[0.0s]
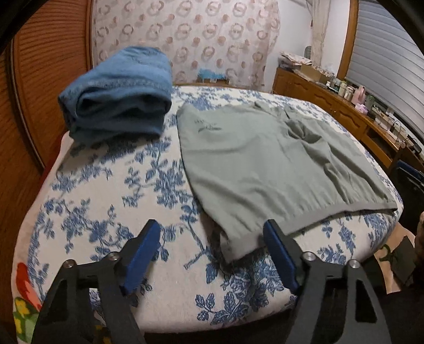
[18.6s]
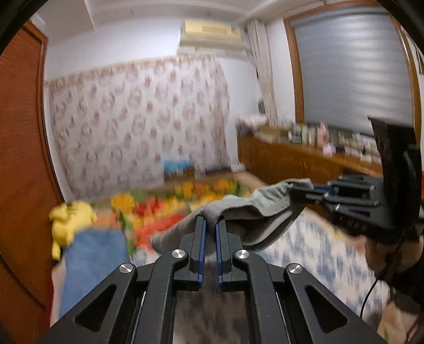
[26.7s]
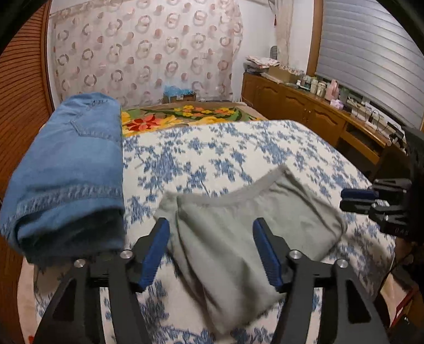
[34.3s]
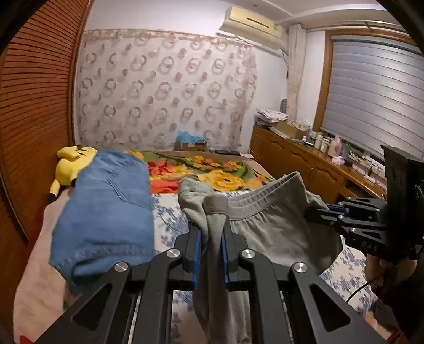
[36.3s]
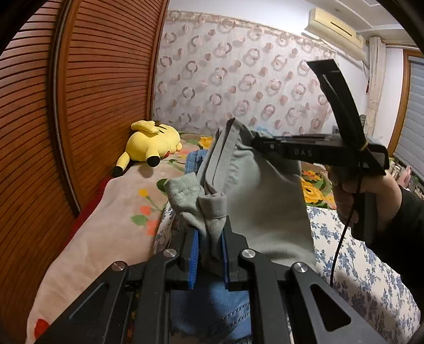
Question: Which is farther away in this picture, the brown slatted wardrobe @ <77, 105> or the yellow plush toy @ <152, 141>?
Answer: The yellow plush toy

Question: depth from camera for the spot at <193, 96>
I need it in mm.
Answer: 1833 millimeters

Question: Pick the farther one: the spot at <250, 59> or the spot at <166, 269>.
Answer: The spot at <250, 59>

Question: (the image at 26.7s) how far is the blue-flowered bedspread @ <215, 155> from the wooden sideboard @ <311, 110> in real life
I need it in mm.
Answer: 1421 millimeters

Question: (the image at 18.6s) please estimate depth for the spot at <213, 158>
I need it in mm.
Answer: 2249 millimeters

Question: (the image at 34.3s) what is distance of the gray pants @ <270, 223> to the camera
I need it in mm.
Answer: 164 millimeters

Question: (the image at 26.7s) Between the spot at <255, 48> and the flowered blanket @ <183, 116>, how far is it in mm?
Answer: 1639 millimeters

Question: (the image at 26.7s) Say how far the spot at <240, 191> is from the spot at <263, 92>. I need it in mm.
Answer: 1921 millimeters

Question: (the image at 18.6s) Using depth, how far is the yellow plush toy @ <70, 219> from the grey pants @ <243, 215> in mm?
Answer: 990 millimeters

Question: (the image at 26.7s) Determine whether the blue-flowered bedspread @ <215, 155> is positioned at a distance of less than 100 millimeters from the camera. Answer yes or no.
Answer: No

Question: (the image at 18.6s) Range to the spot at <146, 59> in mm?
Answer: 1577 millimeters

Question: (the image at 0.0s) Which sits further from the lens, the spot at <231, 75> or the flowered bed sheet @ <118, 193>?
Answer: The spot at <231, 75>

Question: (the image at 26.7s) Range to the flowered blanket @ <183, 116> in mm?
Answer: 1123 millimeters

